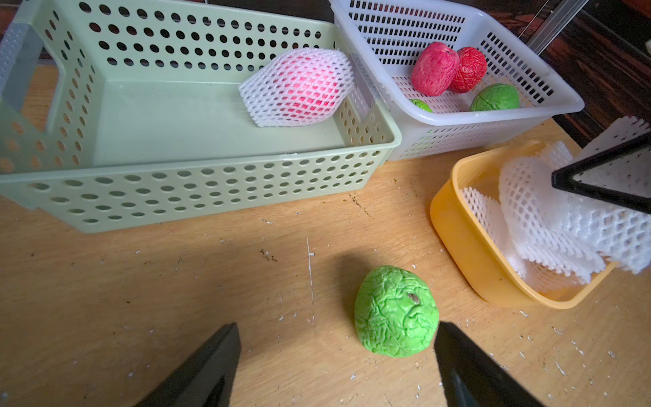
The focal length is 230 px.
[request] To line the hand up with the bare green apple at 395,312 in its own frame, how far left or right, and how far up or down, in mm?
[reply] right 45 mm, down 52 mm
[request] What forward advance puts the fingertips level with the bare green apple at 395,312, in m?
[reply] 0.053 m
